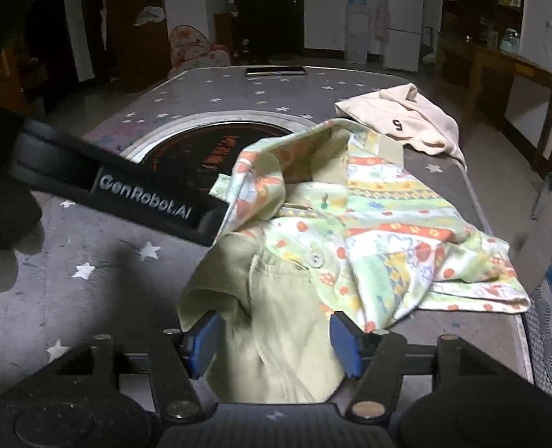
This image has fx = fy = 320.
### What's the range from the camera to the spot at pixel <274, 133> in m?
0.479 m

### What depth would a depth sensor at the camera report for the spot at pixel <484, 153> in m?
1.933 m

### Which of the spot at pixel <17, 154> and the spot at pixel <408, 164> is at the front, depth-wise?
the spot at pixel <17, 154>

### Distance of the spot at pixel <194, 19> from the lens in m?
3.386 m

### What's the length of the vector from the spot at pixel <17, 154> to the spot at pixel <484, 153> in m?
2.523 m

